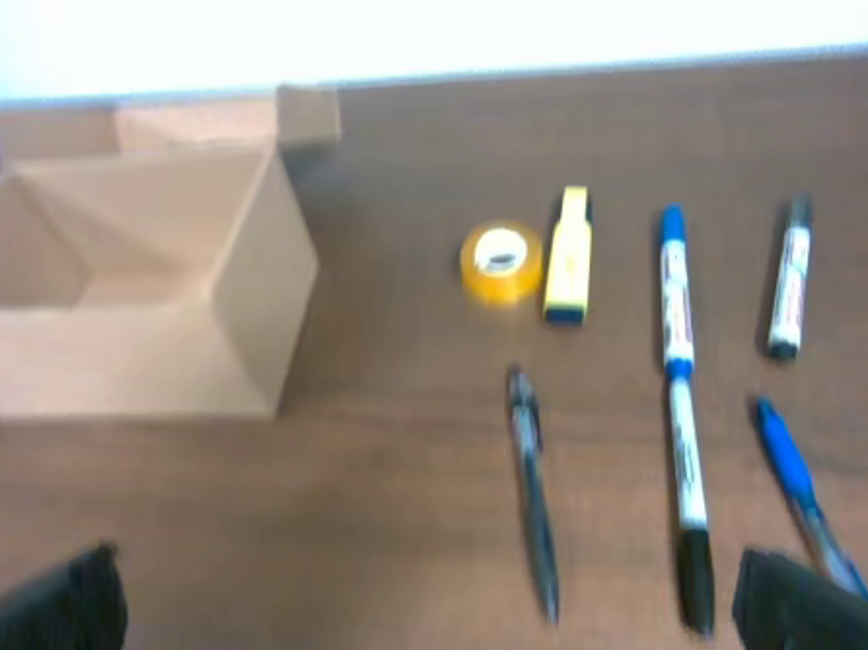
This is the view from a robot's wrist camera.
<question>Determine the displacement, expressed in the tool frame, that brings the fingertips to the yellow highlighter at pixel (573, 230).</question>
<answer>right 8.9cm, down 3.2cm, forward 34.5cm</answer>
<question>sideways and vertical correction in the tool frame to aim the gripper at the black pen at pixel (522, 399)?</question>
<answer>right 4.7cm, down 10.2cm</answer>
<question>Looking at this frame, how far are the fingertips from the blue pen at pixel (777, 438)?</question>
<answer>approximately 27.9cm</answer>
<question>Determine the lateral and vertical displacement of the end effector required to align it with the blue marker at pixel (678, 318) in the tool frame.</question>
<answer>right 13.8cm, down 6.4cm</answer>
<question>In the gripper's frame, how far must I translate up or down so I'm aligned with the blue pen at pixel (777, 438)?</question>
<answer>down 10.1cm</answer>
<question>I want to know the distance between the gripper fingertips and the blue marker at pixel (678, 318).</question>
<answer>approximately 30.7cm</answer>
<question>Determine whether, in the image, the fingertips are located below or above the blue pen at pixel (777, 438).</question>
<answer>below</answer>
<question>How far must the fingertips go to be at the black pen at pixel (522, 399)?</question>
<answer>approximately 26.3cm</answer>
